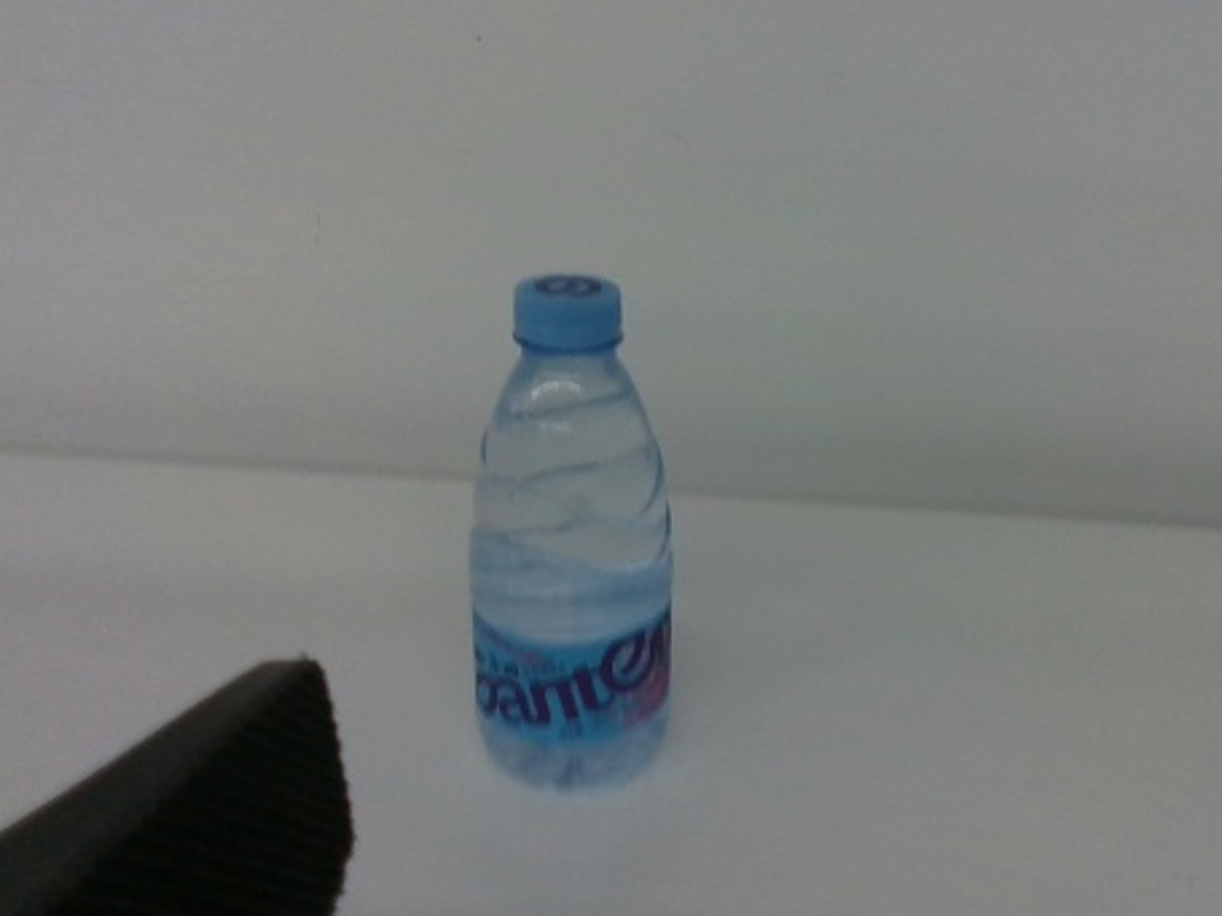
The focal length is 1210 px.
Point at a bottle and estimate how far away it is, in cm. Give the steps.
Position in the image: (573, 522)
Endpoints: (570, 275), (570, 788)
Apparent size = 788 - 275 = 513 px
Physical size ≈ 16.7 cm
Distance from the camera = focal length * physical size / apparent size = 1210 * 16.7 / 513 = 39.4 cm
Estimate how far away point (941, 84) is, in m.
0.570
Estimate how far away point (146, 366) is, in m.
0.640
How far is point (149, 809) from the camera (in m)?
0.088
